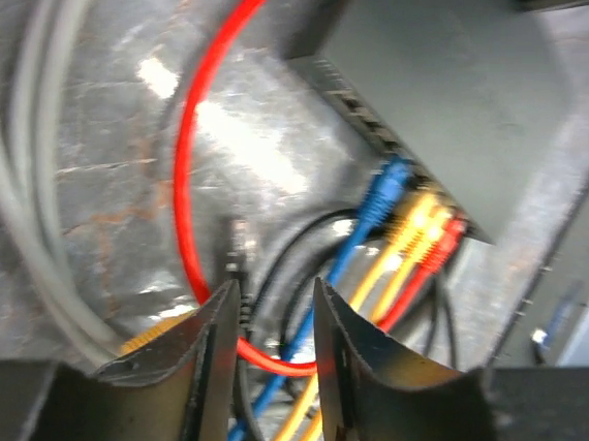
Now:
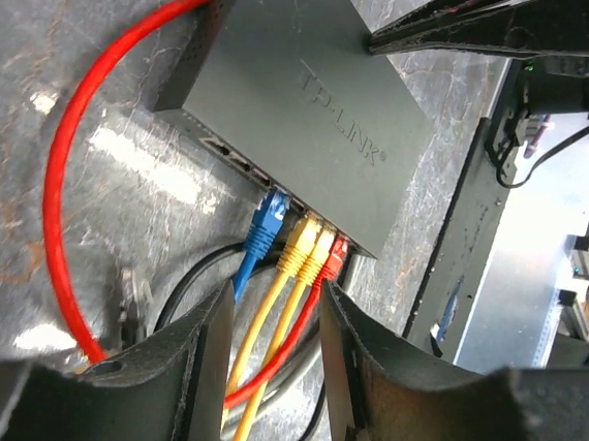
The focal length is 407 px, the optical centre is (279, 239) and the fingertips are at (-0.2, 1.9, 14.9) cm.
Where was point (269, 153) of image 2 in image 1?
[400, 112]
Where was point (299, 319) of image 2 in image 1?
[402, 297]
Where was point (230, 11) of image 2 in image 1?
out of view
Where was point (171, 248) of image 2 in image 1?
[285, 204]
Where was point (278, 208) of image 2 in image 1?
[398, 175]
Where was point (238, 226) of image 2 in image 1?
[352, 192]
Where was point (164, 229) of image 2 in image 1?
[281, 184]
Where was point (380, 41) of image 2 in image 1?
out of view
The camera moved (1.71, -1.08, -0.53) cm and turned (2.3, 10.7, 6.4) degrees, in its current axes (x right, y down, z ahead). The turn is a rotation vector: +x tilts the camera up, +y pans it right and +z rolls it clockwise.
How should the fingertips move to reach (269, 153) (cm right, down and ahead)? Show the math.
Match in image 1: (400, 112)
Lens distortion: small
With the camera's turn undone = (400, 112) rotated by (-2.3, -10.7, -6.4) degrees = (307, 126)
Shift in x = 307 - 269 = 38 px
Pixels from centre = 307 - 279 = 28 px
Depth = (focal length * move right - pixels from centre * move ahead) / shift = (407 * 1.71 - 28 * (-0.53)) / 38 = (695.97 - (-14.84)) / 38 = 710.81 / 38 = 18.7 cm
Right of the camera = (x - centre x) * depth / focal length = (269 - 279) * 18.7 / 407 = -0.5 cm
Down from the camera = (y - centre y) * depth / focal length = (153 - 239) * 18.7 / 407 = -4.0 cm
Offset = (right, down, depth) - fingertips = (-0.5, -4.0, 18.7) - (-0.2, 1.9, 14.9) = (-0.3, -5.9, 3.8) cm
Is that point where the fingertips would close? no
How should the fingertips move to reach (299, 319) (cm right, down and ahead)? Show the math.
Match in image 1: (402, 297)
Lens distortion: small
With the camera's turn undone = (402, 297) rotated by (-2.3, -10.7, -6.4) degrees = (330, 302)
Shift in x = 330 - 299 = 31 px
Pixels from centre = 330 - 279 = 51 px
Depth = (focal length * move right - pixels from centre * move ahead) / shift = (407 * 1.71 - 51 * (-0.53)) / 31 = (695.97 - (-27.03)) / 31 = 723 / 31 = 23.3 cm
Right of the camera = (x - centre x) * depth / focal length = (299 - 279) * 23.3 / 407 = 1.1 cm
Down from the camera = (y - centre y) * depth / focal length = (319 - 239) * 23.3 / 407 = 4.6 cm
Offset = (right, down, depth) - fingertips = (1.1, 4.6, 23.3) - (-0.2, 1.9, 14.9) = (1.3, 2.7, 8.4) cm
Is that point where the fingertips would close? no
